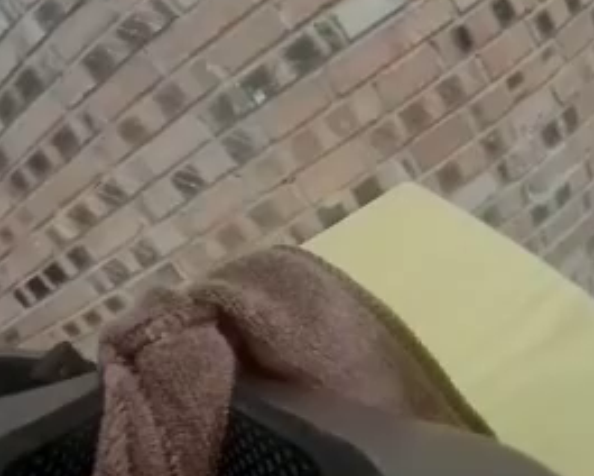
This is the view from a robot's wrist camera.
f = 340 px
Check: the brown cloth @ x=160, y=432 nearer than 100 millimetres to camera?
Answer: yes
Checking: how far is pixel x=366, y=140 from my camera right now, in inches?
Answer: 21.5
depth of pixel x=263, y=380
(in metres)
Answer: 0.101
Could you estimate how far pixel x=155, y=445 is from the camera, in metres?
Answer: 0.076
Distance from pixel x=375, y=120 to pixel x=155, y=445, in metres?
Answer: 0.541
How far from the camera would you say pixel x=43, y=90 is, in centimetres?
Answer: 40.9
